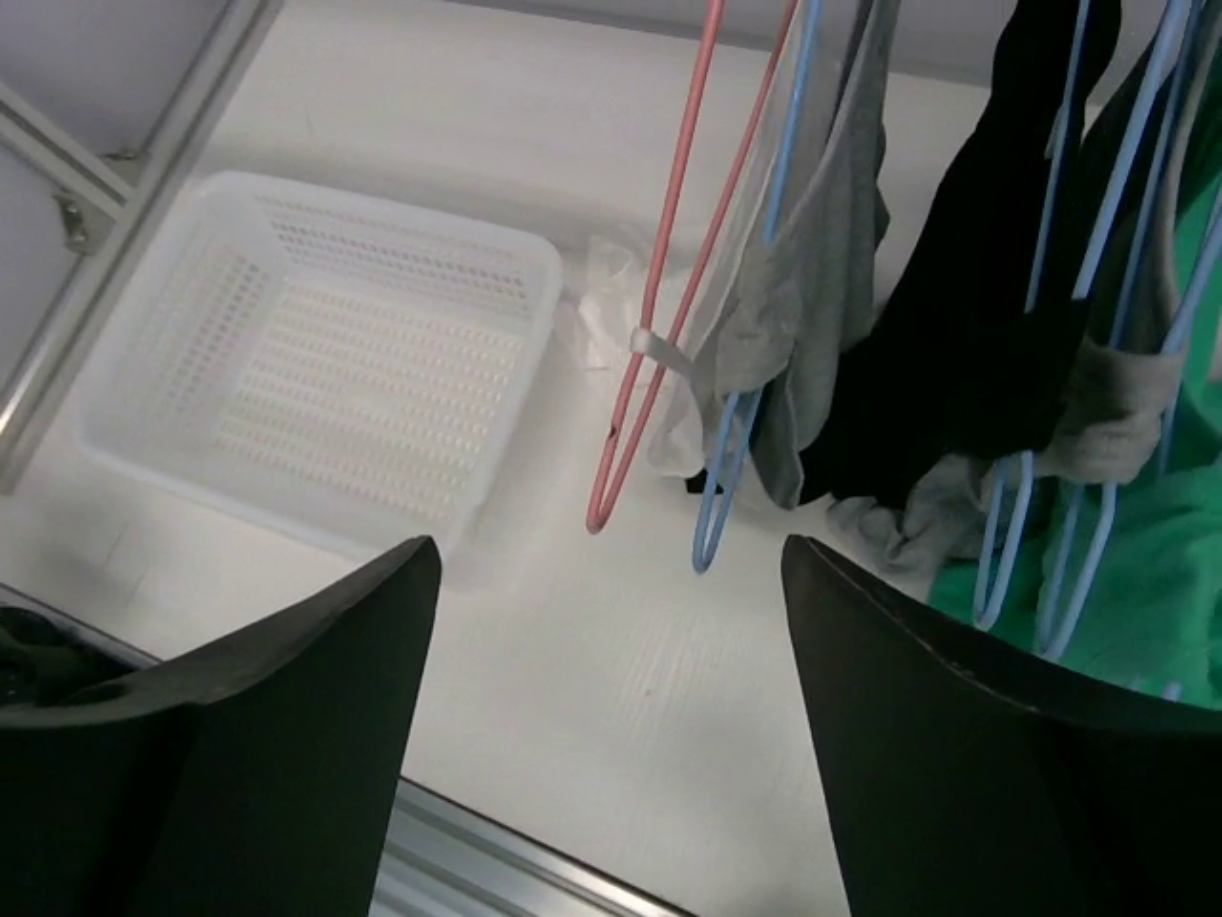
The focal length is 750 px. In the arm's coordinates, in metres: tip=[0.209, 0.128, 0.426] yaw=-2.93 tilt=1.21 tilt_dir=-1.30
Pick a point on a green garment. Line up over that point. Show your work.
Green garment: pixel (1146, 593)
Going straight down, the gripper lands at: (699, 675)
Gap right in the picture: about 0.139 m
Gap up in the picture: about 0.002 m
Picture right, in the arm's axes = (cos(yaw), sin(yaw)) = (cos(-2.93), sin(-2.93)) = (-0.978, -0.210)
Picture up, in the arm's axes = (-sin(yaw), cos(yaw)) = (0.210, -0.978)
Move = gap right * picture right + gap up * picture up = 0.139 * (-0.978, -0.210) + 0.002 * (0.210, -0.978) = (-0.136, -0.031) m
Target = tip + move = (0.209, 0.128) + (-0.136, -0.031) = (0.073, 0.097) m
Length of the move = sqrt((-0.136)^2 + (-0.031)^2) = 0.139 m
Lined up before the move (within 0.02 m)? 0.139 >= 0.02, so no
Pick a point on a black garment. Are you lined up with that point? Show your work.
Black garment: pixel (993, 287)
Going straight down, the gripper lands at: (699, 675)
Gap right in the picture: about 0.150 m
Gap up in the picture: about 0.155 m
Picture right, in the arm's axes = (cos(yaw), sin(yaw)) = (cos(-2.93), sin(-2.93)) = (-0.978, -0.210)
Picture up, in the arm's axes = (-sin(yaw), cos(yaw)) = (0.210, -0.978)
Move = gap right * picture right + gap up * picture up = 0.150 * (-0.978, -0.210) + 0.155 * (0.210, -0.978) = (-0.114, -0.183) m
Target = tip + move = (0.209, 0.128) + (-0.114, -0.183) = (0.095, -0.055) m
Length of the move = sqrt((-0.114)^2 + (-0.183)^2) = 0.216 m
Lined up (within 0.02 m)? 0.216 >= 0.02, so no
